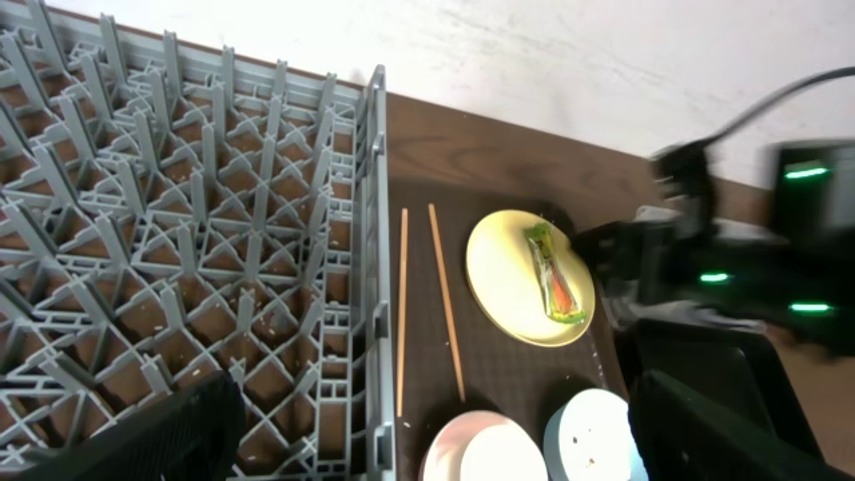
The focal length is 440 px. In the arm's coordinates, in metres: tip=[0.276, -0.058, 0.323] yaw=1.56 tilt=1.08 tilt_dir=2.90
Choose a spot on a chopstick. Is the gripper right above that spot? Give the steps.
Chopstick: at (434, 227)
Spot straight below the gripper: below the picture
Gap right in the picture ≈ 0.138 m
Gap up in the picture ≈ 0.282 m
Picture right, in the arm's axes = (cos(yaw), sin(yaw)) = (cos(1.56), sin(1.56)) = (0.011, 1.000)
Picture up, in the arm's axes = (-sin(yaw), cos(yaw)) = (-1.000, 0.011)
Move = gap right × picture right + gap up × picture up = 0.138 × (0.011, 1.000) + 0.282 × (-1.000, 0.011) = (-0.280, 0.141) m
Goal = tip + move = (0.276, -0.058) + (-0.280, 0.141) = (-0.004, 0.083) m
Distance to move = √((-0.280)² + 0.141²) = 0.313 m
Lined up (within 0.02 m)? 0.313 ≥ 0.02, so no
